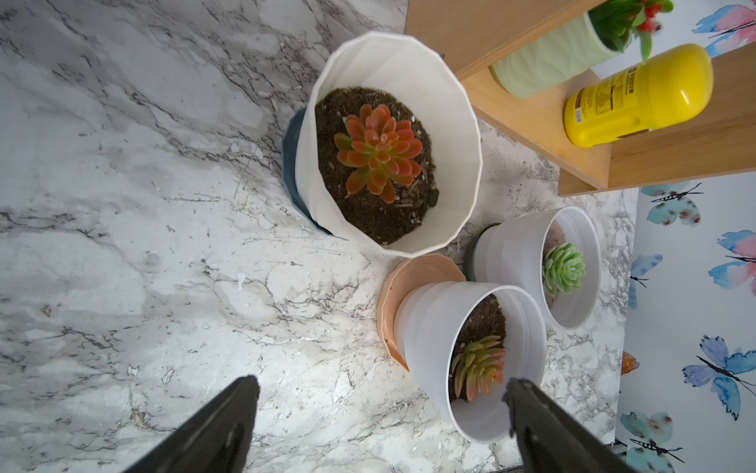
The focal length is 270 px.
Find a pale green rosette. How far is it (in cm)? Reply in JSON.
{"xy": [565, 266], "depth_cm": 30.1}
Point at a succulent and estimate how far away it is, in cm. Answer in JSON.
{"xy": [378, 151], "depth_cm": 18.7}
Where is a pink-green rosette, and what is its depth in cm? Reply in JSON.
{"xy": [479, 364], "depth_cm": 25.1}
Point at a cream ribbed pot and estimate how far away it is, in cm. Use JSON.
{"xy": [450, 123], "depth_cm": 22.4}
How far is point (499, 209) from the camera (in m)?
0.418
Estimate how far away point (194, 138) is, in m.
0.224
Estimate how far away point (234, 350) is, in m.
0.240
